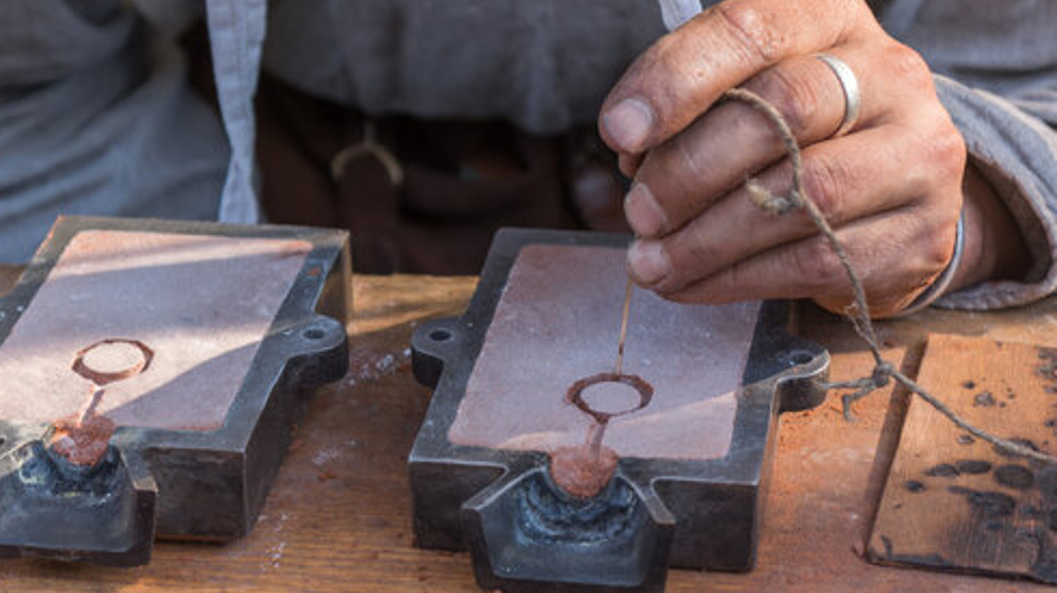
how far the thin metal rod at (624, 326) from the dark metal frame at (132, 460)
(A) 0.29 m
(B) 0.14 m
=> B
How far away does the dark metal frame at (132, 460) sit from the point where this was shot?
(A) 0.57 m
(B) 1.22 m
=> A
Could you estimate how far the silver ring is from the camera?
(A) 0.60 m
(B) 1.31 m
=> A
